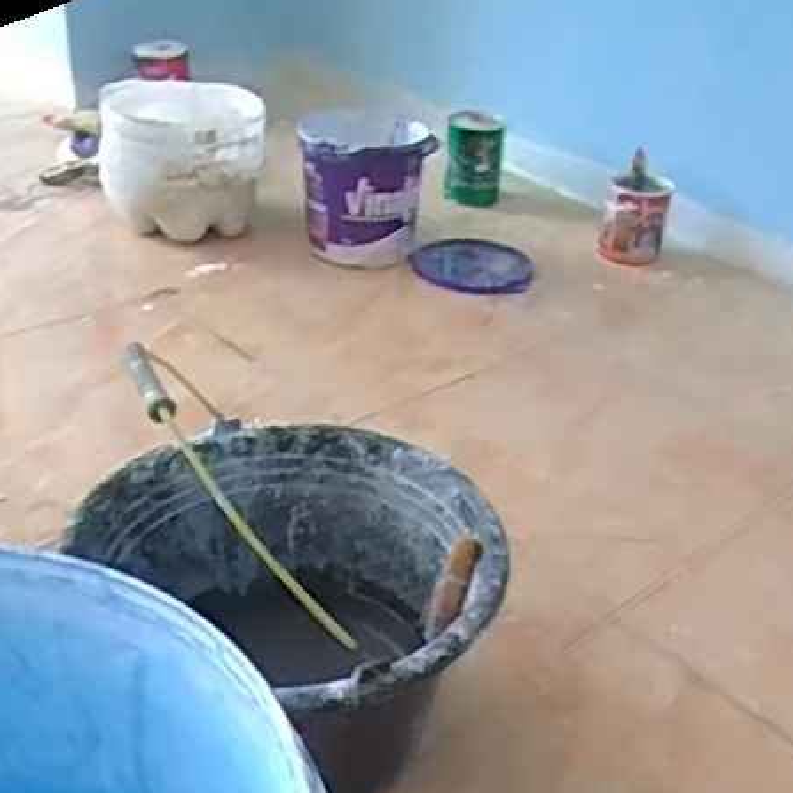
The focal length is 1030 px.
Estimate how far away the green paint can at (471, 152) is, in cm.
179.1
